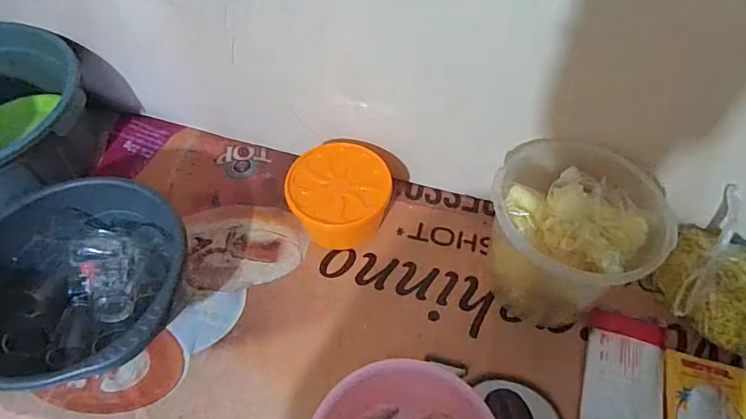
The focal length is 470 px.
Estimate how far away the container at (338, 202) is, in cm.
90.2
